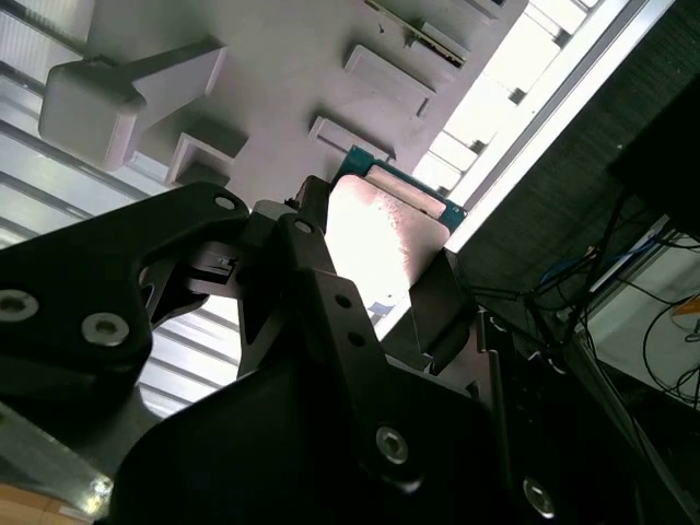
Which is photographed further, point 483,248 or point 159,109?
point 483,248

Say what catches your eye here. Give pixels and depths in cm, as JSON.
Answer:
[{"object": "cpu", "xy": [377, 235], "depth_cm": 15.1}]

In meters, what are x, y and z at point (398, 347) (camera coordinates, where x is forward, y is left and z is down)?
(1.589, -0.183, 0.323)

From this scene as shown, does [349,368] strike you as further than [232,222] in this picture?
No

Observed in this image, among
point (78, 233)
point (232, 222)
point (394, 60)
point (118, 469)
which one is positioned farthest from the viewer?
point (394, 60)

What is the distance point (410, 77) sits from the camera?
260 millimetres

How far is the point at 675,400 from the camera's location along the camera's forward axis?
4.942 feet

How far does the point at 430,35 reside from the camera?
24.0cm

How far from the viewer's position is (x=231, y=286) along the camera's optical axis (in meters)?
0.114

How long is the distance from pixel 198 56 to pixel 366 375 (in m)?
0.213

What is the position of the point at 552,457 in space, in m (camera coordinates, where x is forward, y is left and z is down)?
(0.078, -0.037, 0.036)

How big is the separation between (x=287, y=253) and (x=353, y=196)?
5.0 centimetres

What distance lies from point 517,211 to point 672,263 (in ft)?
1.375

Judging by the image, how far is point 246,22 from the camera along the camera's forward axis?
254 millimetres

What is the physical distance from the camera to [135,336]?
67 mm

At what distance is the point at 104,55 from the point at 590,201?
4.147ft

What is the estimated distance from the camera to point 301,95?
0.275 m

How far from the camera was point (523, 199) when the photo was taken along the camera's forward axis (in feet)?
3.989
